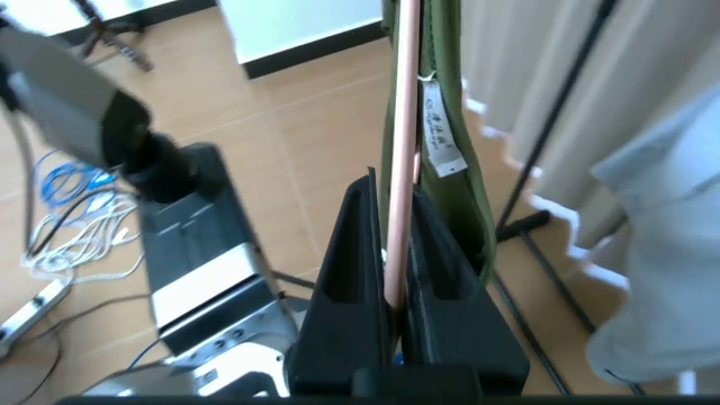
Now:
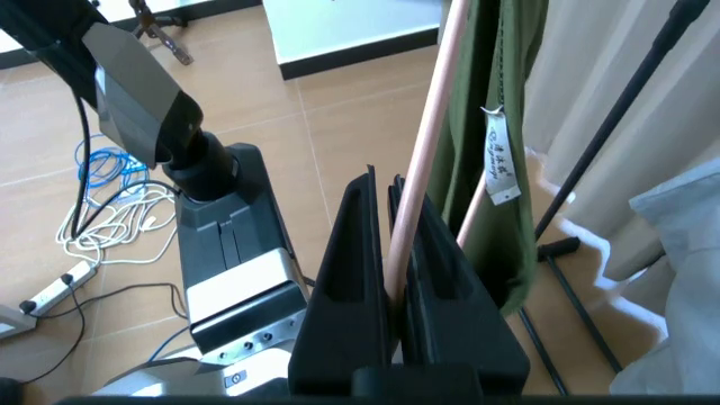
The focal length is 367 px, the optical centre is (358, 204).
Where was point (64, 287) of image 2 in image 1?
[35, 310]
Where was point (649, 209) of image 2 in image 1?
[609, 177]
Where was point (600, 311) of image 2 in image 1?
[574, 278]
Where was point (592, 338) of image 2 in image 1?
[567, 305]
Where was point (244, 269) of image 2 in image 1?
[209, 267]
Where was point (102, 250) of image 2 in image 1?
[74, 268]
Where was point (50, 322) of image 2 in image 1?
[22, 349]
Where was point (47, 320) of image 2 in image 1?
[20, 347]
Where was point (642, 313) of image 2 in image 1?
[612, 276]
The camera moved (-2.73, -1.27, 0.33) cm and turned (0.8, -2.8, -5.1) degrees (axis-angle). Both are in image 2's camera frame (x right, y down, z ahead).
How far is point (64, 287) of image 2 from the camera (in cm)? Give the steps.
In image 1: (35, 310)
Lens distortion: small
With the camera's turn undone = (35, 310) rotated by (-0.8, 2.8, 5.1) degrees = (57, 284)
Parallax in x = 57 - 64 = -7 px, too small to triangulate
Depth: about 128.0 cm
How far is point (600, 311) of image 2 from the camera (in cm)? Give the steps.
In image 1: (574, 278)
Lens distortion: small
With the camera's turn undone = (574, 278) rotated by (-0.8, 2.8, 5.1) degrees = (592, 306)
Parallax in x = 592 - 600 = -8 px, too small to triangulate
Depth: about 109.1 cm
